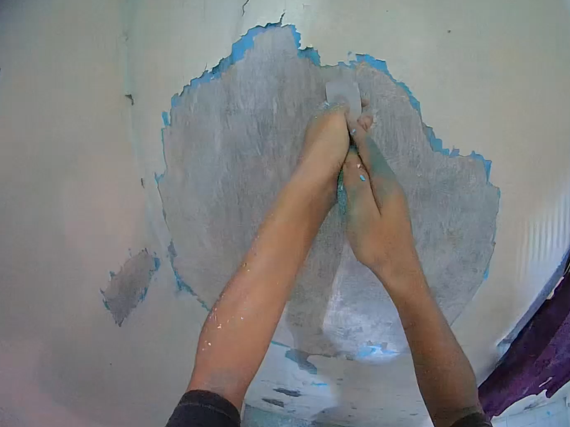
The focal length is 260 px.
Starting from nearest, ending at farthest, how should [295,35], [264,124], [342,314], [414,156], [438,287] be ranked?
[295,35], [414,156], [264,124], [438,287], [342,314]

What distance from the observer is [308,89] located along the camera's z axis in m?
0.302

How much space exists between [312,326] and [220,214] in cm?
33.0

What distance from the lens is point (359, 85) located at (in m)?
0.277

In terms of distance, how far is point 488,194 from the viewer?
289 millimetres

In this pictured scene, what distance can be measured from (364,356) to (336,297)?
0.832 ft

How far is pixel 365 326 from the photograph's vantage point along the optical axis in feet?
1.662

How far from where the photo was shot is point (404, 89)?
0.875 ft

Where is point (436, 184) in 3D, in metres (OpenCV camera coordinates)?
(0.212, -0.044, 0.313)

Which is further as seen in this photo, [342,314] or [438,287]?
[342,314]

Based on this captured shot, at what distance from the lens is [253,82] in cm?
31.4

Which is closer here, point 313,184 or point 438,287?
point 313,184

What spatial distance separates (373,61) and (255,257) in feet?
0.873

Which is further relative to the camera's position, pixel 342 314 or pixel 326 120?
pixel 342 314

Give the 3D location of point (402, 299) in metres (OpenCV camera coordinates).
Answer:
(0.108, 0.080, 0.210)

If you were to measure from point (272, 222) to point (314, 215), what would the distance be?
0.040 meters

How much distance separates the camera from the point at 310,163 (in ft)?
0.756

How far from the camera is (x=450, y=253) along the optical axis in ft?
1.164

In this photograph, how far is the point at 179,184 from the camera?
17.47 inches

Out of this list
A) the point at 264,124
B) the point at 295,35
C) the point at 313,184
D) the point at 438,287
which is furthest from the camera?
the point at 438,287

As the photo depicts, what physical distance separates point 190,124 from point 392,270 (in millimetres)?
356

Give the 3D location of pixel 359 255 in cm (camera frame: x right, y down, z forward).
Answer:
(6.3, 3.6, 20.9)

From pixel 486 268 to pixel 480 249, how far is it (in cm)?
5.2
